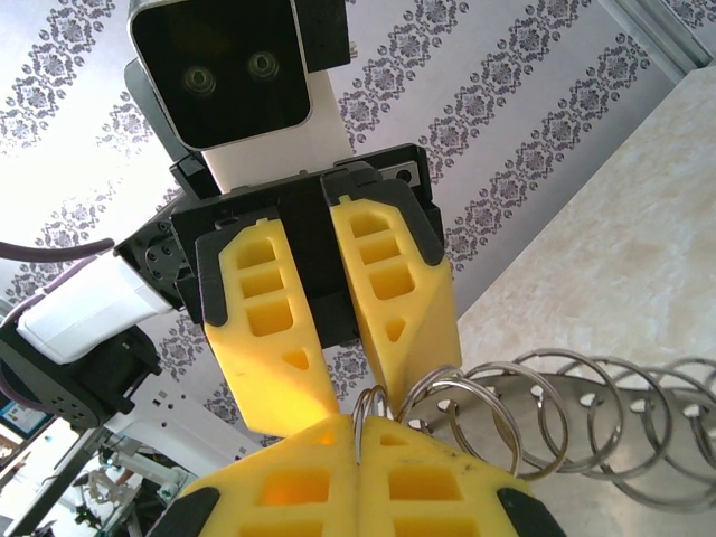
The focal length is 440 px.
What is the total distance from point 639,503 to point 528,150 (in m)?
0.54

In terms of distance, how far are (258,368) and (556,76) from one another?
738mm

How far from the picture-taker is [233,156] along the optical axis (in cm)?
15.5

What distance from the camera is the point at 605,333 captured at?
443mm

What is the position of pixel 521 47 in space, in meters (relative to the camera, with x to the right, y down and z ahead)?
(0.249, -0.343, 0.663)

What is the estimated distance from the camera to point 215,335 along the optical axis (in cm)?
10.7

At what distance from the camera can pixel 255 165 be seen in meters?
0.16

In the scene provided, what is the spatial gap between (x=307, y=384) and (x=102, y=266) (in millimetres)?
266

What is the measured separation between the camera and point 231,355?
0.343 ft

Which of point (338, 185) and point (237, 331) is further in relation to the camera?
point (338, 185)

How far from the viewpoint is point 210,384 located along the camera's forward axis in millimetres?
838

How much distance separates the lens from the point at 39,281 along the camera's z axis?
30.42 inches

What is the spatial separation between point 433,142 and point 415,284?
640mm

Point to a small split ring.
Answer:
[370,410]

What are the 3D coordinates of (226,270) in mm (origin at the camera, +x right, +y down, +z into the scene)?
(-37, -1, 122)

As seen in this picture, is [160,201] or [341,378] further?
[341,378]

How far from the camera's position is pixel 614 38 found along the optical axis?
658mm

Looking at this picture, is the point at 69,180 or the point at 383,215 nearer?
the point at 383,215
